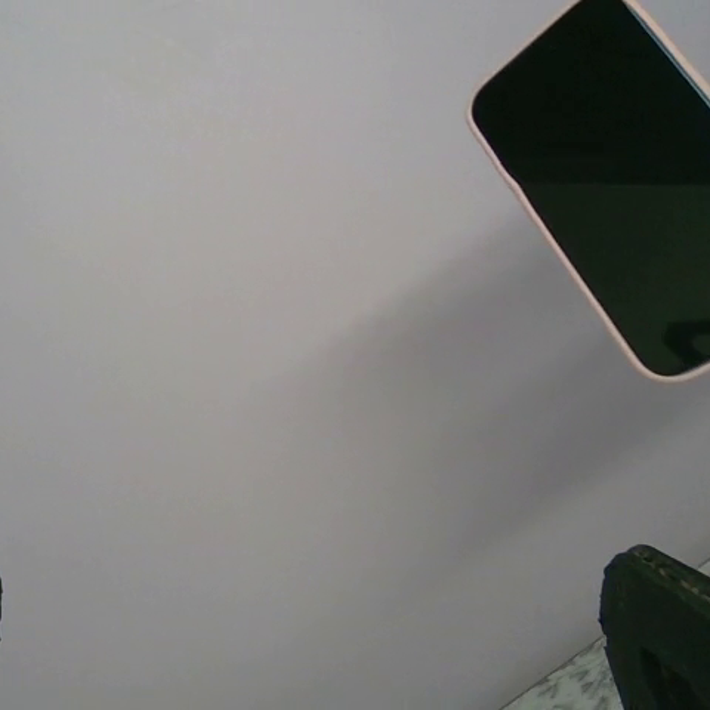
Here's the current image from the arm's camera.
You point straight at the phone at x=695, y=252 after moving 149 mm right and 5 mm up.
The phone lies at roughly 238 mm from the camera.
